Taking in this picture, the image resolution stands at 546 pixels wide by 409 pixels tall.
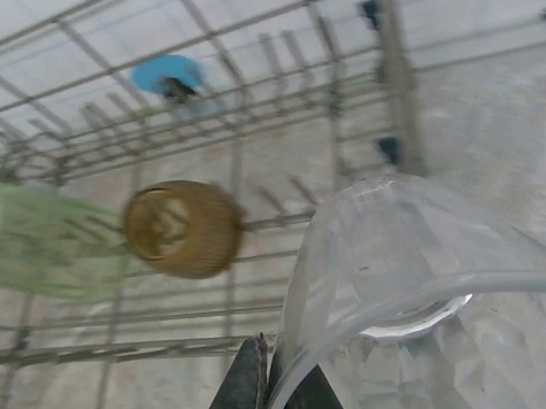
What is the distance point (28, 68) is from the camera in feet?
1.625

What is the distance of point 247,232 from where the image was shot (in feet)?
1.297

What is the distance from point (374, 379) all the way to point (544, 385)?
0.052 meters

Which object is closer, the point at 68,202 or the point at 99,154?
the point at 68,202

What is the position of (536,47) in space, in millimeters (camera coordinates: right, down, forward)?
(215, -128, 365)

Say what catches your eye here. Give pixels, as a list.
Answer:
- clear cup (433, 301)

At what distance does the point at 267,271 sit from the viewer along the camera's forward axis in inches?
14.65

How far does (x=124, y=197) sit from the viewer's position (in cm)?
47.7

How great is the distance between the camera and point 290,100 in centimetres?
43.8

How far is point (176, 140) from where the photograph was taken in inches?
19.03

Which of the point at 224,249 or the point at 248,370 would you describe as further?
the point at 224,249

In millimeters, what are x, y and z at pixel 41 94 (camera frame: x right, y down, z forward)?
(-275, -131, 526)

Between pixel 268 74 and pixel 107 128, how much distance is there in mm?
214

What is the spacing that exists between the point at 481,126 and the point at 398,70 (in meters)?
0.088

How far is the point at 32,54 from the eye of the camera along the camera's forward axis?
0.476 m

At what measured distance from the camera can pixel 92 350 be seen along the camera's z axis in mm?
406

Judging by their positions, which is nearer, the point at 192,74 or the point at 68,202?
the point at 68,202

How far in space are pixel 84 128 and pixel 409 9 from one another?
0.409 meters
